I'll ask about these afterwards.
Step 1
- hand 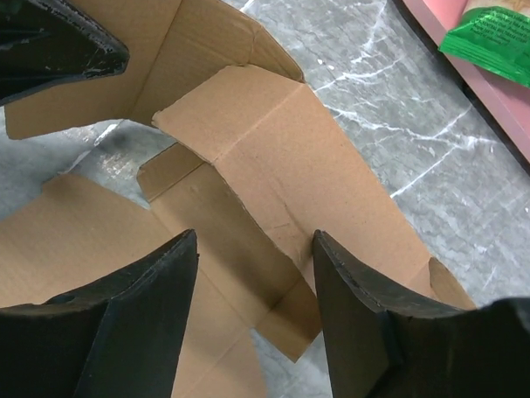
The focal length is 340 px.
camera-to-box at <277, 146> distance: 14.2 cm
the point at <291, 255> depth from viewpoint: 14.6 cm
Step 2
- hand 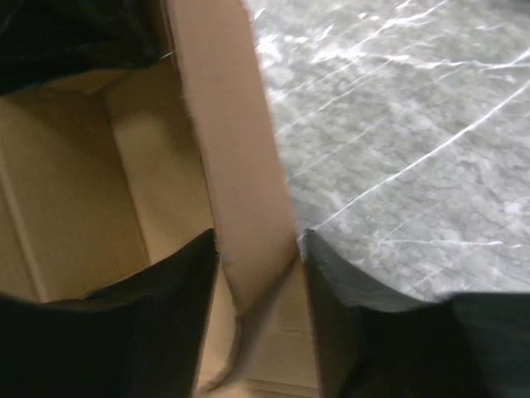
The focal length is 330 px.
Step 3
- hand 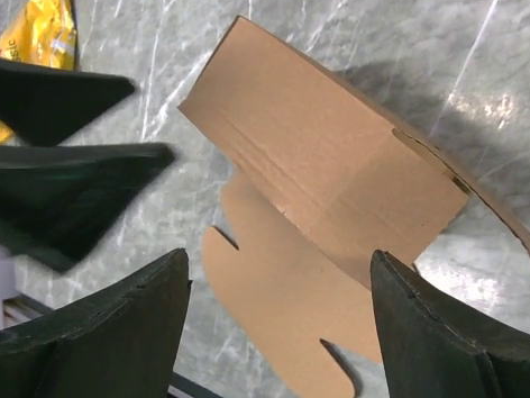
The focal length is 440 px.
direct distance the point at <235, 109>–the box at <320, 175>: 5.9 cm
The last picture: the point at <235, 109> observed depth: 21.8 cm
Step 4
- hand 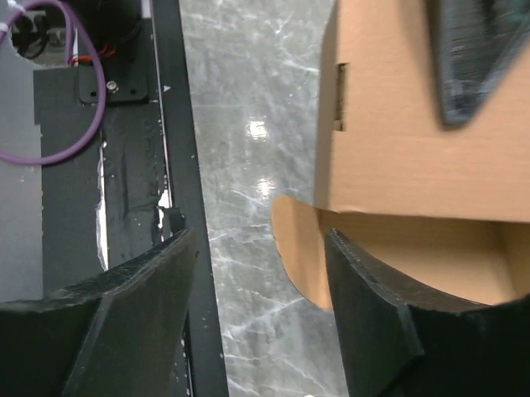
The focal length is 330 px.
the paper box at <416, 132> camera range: 14.0 cm
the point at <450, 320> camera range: 4.5 cm
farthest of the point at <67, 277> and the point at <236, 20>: the point at <236, 20>
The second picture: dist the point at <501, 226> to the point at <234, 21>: 24.1 cm
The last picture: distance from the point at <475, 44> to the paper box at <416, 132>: 4.2 cm
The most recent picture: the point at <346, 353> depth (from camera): 11.0 cm
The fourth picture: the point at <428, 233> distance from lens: 18.9 cm
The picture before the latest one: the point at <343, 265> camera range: 17.8 cm
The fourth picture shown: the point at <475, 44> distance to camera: 13.3 cm
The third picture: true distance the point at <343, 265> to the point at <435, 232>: 3.9 cm
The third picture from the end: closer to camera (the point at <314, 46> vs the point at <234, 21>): the point at <234, 21>
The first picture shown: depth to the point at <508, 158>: 35.2 cm
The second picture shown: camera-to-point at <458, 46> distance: 26.7 cm
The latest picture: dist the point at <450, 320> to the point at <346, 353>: 7.4 cm
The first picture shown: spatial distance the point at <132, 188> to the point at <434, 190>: 25.3 cm
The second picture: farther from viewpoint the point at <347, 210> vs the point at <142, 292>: the point at <347, 210>
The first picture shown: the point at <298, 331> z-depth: 22.2 cm
